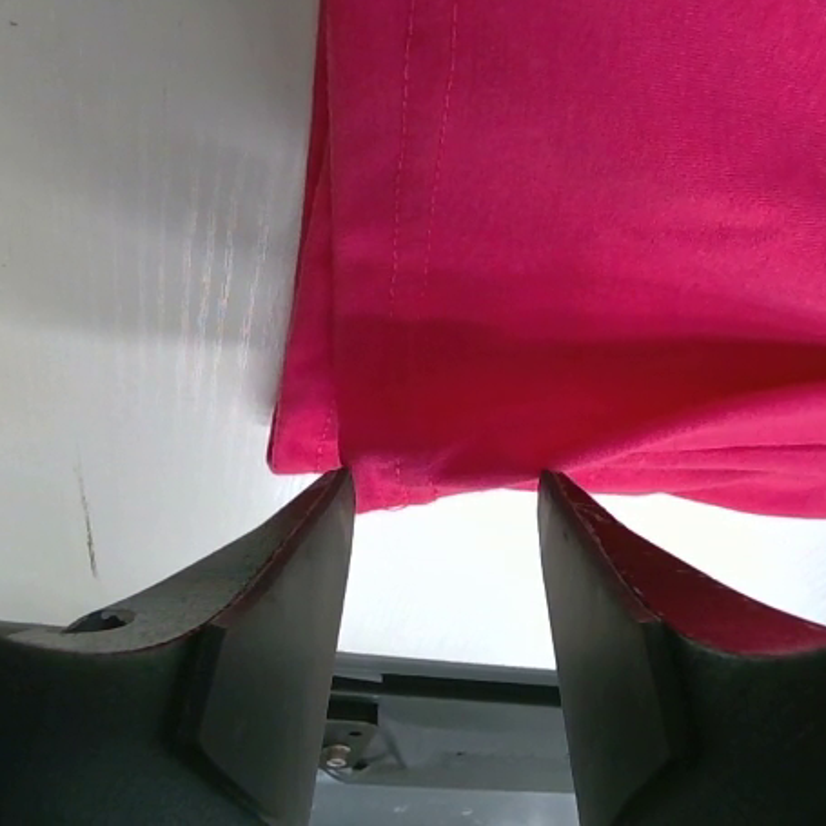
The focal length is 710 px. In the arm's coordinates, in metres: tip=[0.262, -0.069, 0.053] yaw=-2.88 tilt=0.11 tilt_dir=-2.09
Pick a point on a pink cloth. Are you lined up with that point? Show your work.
Pink cloth: pixel (667, 222)
Going straight down, the gripper lands at: (438, 422)
Gap right in the picture ≈ 0.043 m
Gap up in the picture ≈ 0.046 m
Picture right, in the arm's axes = (cos(yaw), sin(yaw)) = (cos(-2.88), sin(-2.88)) = (-0.966, -0.259)
Picture up, in the arm's axes = (-sin(yaw), cos(yaw)) = (0.259, -0.966)
Move = gap right · picture right + gap up · picture up = 0.043 · (-0.966, -0.259) + 0.046 · (0.259, -0.966) = (-0.030, -0.056) m
New position = tip + move = (0.262, -0.069) + (-0.030, -0.056) = (0.232, -0.125) m
Length of the move = √((-0.030)² + (-0.056)²) = 0.064 m
Lined up (within 0.02 m)? 0.064 ≥ 0.02, so no
